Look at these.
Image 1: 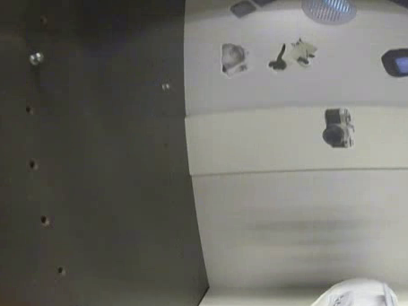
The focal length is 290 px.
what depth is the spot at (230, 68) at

Approximately 306 mm.

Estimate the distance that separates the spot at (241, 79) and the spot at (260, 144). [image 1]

Approximately 83 mm.

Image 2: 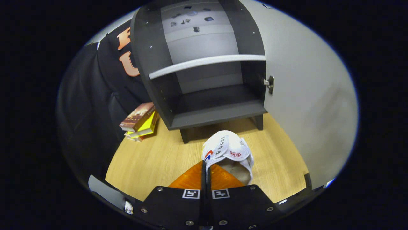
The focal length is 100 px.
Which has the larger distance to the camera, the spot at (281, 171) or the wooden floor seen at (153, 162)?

The wooden floor seen at (153, 162).

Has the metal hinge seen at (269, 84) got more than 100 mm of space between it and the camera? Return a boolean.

True

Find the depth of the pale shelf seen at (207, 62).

Approximately 217 mm.

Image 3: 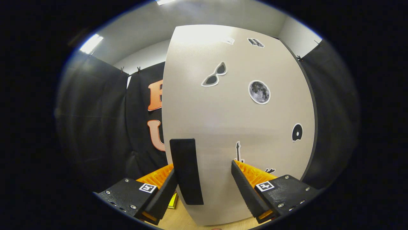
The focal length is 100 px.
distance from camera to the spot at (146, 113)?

Approximately 726 mm.

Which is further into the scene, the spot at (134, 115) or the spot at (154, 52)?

The spot at (154, 52).

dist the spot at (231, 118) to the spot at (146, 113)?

Approximately 771 mm.

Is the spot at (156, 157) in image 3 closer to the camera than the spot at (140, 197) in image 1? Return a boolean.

False

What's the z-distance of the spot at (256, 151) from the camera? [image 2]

Approximately 310 mm.

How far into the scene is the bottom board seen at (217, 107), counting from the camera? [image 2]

Approximately 369 mm.

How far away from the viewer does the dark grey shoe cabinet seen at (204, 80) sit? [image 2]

Approximately 492 mm.

